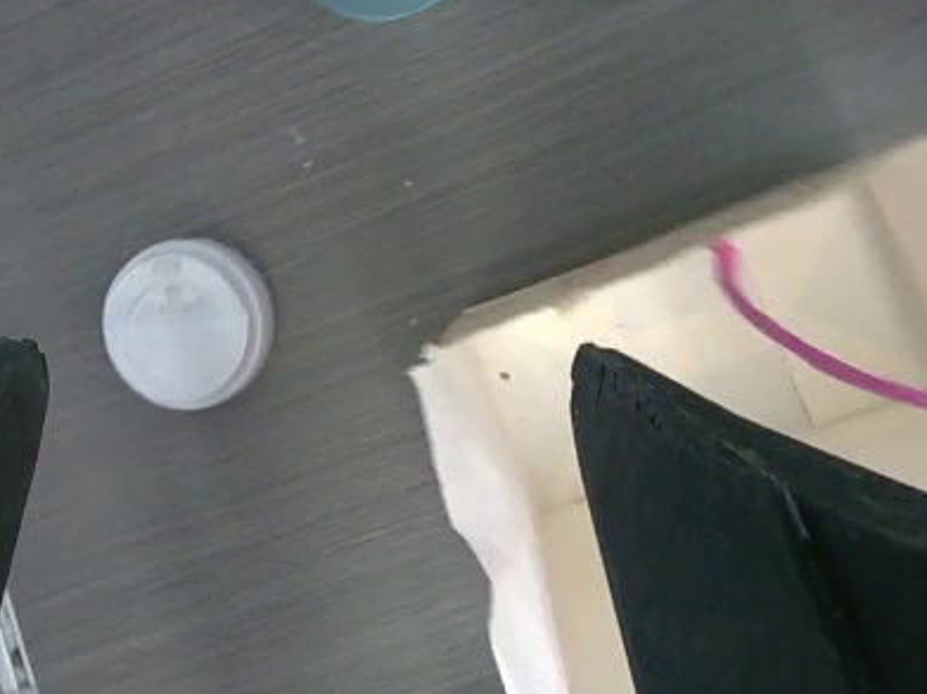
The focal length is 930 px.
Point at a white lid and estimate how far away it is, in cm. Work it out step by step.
Location: (186, 309)
Opposite edges: (128, 264), (247, 383)
Span in pixels = √((247 - 128)² + (383 - 264)²) = 168 px
Physical span ≈ 8.8 cm
Depth = focal length × physical span / span in pixels = 930 × 8.8 / 168 = 48.7 cm
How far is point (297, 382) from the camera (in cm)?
50.0
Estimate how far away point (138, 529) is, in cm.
51.2
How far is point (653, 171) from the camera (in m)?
0.472
